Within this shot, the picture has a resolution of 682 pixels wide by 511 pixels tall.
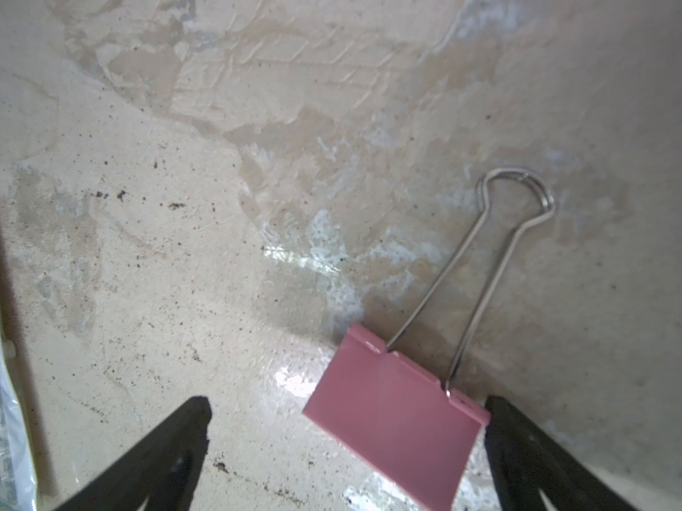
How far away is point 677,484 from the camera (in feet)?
0.275

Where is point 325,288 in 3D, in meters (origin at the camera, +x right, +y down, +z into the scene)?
(-0.006, 0.012, 0.111)

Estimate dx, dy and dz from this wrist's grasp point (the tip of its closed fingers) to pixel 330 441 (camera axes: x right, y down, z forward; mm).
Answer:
(-7, 23, 26)

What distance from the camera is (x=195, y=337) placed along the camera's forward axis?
13.8 centimetres

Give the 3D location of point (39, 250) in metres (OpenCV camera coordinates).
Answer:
(-0.171, -0.003, 0.166)

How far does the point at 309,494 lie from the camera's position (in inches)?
5.10

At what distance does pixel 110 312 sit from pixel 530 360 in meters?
0.194

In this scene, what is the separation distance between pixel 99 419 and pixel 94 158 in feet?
0.457

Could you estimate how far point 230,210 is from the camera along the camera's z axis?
0.120m

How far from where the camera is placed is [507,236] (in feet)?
0.290

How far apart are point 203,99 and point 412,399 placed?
13.2 centimetres

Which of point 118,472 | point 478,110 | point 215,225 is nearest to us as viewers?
point 118,472

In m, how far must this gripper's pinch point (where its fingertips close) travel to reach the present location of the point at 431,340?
0.037

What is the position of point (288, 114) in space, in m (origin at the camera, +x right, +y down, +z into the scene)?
(-0.019, -0.048, 0.106)

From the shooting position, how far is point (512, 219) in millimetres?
87

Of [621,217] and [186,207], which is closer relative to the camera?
[621,217]

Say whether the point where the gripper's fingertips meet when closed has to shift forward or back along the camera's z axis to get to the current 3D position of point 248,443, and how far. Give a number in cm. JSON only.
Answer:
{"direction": "forward", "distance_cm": 4.2}

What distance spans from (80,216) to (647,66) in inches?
9.02

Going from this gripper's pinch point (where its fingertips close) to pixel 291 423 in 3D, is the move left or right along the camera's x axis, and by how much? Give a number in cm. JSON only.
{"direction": "left", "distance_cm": 2.4}

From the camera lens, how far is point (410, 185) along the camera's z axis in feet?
0.314

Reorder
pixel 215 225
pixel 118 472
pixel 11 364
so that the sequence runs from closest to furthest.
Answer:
pixel 118 472
pixel 215 225
pixel 11 364

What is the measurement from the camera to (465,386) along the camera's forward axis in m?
0.100

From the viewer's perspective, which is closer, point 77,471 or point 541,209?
point 541,209

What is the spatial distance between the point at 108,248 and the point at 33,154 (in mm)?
66

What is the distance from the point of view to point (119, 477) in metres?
0.064

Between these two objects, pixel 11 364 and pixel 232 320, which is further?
pixel 11 364

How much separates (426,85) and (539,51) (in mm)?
31
